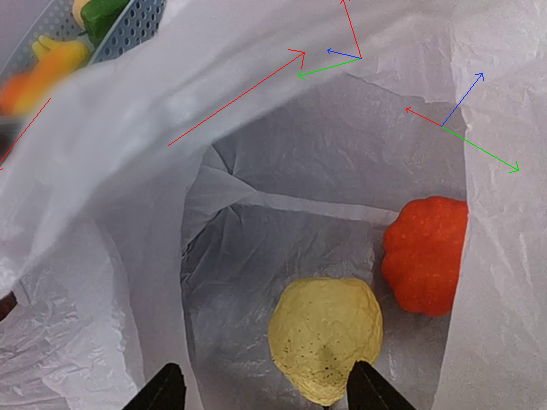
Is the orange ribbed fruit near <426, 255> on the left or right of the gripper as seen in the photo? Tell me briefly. My answer: right.
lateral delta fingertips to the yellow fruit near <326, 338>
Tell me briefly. 3.2cm to the right, approximately.
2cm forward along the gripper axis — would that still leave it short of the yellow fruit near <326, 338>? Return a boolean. True
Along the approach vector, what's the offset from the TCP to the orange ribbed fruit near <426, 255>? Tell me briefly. Looks like 8.5cm.
